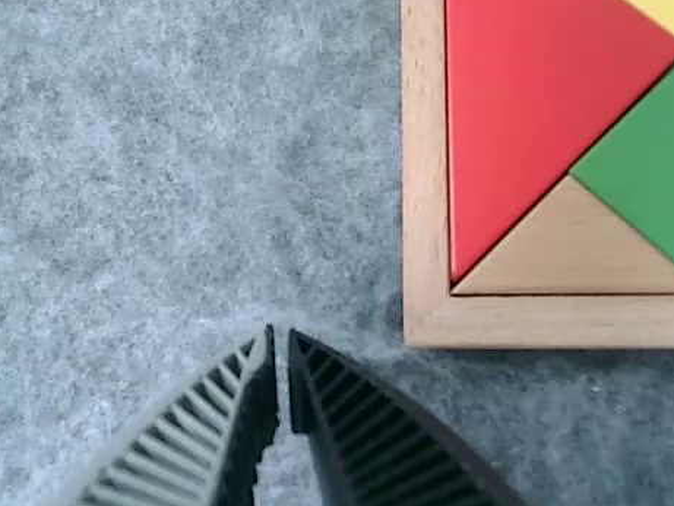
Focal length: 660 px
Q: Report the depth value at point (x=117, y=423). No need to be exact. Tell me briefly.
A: The estimated depth of point (x=117, y=423) from the camera is 0.15 meters.
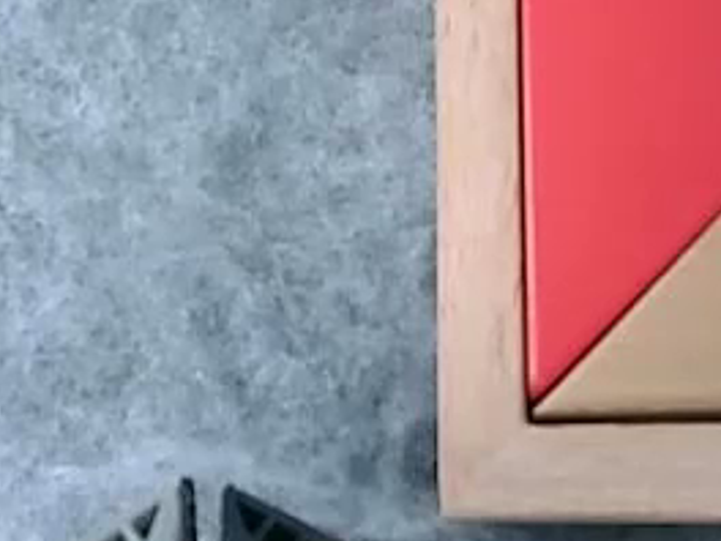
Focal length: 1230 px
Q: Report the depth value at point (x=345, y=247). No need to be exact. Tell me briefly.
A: The estimated depth of point (x=345, y=247) from the camera is 0.15 meters.
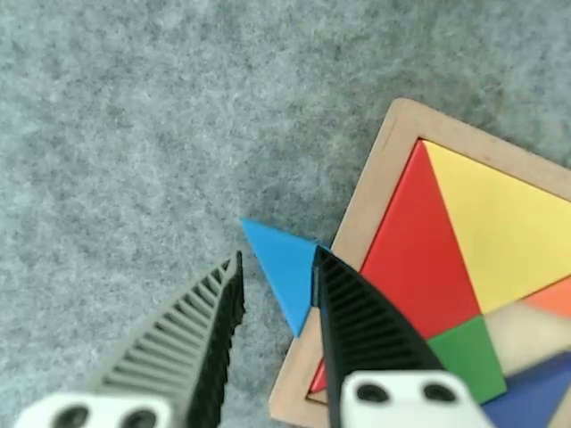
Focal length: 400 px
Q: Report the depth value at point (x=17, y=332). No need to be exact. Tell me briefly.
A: The estimated depth of point (x=17, y=332) from the camera is 0.14 meters.
